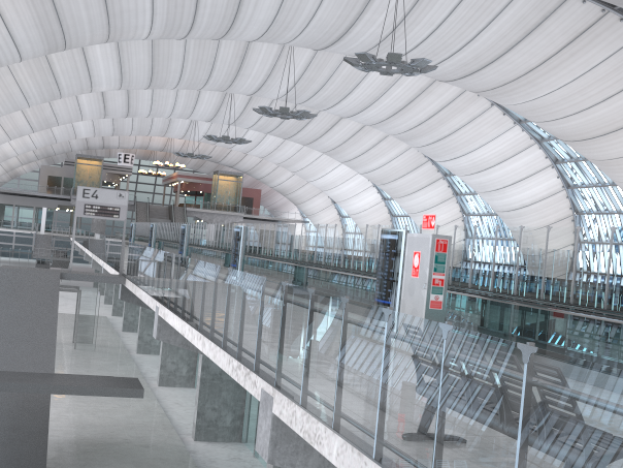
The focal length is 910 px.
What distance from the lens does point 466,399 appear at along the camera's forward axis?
16.7 feet

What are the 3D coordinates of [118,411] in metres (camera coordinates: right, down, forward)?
(-6.79, 6.23, 32.11)

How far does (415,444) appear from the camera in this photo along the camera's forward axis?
18.7 ft

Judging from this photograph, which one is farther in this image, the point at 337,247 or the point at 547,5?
the point at 547,5

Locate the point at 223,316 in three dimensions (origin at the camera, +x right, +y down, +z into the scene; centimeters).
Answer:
(-116, 109, 1205)

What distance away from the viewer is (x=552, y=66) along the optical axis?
4598 cm

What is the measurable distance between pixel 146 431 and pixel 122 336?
88.0 feet

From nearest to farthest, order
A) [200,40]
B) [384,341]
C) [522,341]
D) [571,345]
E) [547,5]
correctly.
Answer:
[384,341] → [571,345] → [522,341] → [547,5] → [200,40]

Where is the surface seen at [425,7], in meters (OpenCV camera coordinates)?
(5.32, -10.55, 42.77)

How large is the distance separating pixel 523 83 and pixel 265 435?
136ft

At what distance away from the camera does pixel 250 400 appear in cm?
2918

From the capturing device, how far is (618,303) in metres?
14.2

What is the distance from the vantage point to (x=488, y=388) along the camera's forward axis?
485 centimetres

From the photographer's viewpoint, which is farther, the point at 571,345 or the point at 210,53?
the point at 210,53

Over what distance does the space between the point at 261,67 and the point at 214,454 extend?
37.2 m

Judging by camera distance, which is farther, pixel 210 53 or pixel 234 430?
pixel 210 53

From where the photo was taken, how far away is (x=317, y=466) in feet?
30.6

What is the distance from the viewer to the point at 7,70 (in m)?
55.4

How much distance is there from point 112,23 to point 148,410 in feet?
61.6

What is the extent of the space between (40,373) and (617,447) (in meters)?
19.1

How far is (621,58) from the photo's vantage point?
4468cm

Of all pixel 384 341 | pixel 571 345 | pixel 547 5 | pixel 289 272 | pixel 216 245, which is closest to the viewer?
pixel 384 341

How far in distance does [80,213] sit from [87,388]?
9.20 metres
